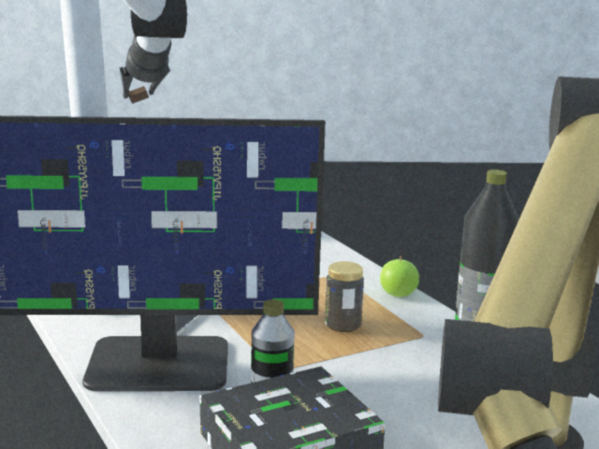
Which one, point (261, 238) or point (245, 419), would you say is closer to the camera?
point (245, 419)

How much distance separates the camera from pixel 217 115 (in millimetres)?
5077

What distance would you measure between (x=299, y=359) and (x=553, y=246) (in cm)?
67.9

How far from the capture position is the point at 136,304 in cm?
135.4

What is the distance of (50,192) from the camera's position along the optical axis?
128.6cm

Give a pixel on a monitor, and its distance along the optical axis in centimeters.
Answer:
[159, 232], 131.6 centimeters

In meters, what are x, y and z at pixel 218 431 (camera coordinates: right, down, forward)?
(-0.107, 0.274, 1.147)

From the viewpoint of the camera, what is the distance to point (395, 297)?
166.8 centimetres

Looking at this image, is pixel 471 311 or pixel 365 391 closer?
pixel 365 391

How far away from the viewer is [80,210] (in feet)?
4.256

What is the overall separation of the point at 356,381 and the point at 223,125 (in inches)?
17.70

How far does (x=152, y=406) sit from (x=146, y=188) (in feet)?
1.057

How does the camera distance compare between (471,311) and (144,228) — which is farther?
(471,311)

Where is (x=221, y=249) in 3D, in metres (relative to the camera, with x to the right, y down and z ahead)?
(-0.120, 0.038, 1.331)

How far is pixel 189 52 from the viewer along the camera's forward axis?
4.945m

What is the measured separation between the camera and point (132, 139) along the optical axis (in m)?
1.266

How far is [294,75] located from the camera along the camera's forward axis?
5.027m

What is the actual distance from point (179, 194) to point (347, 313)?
0.389 meters
